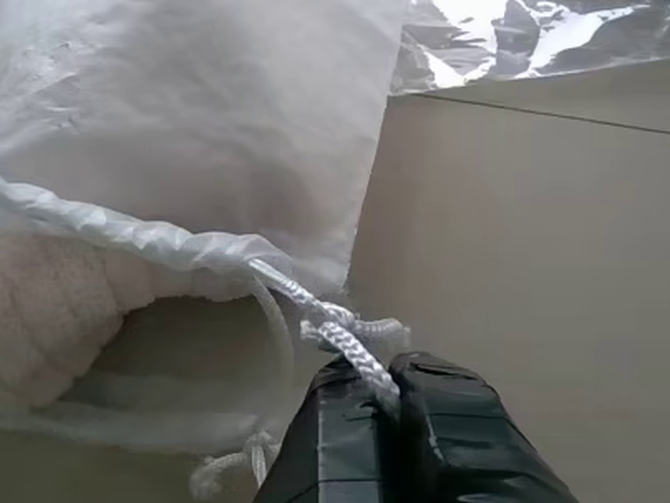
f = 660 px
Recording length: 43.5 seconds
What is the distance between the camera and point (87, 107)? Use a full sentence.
Point (87, 107) has a depth from the camera of 15.5 centimetres.
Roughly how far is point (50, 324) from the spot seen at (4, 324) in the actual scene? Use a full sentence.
The direct distance between point (50, 324) and the spot seen at (4, 324) works out to 0.9 centimetres.
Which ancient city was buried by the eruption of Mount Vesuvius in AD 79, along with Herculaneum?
Pompeii
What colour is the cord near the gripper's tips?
White
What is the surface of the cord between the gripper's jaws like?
It has a braided texture.
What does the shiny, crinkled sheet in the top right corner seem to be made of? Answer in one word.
Plastic
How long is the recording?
The recording is 43.5 seconds long.
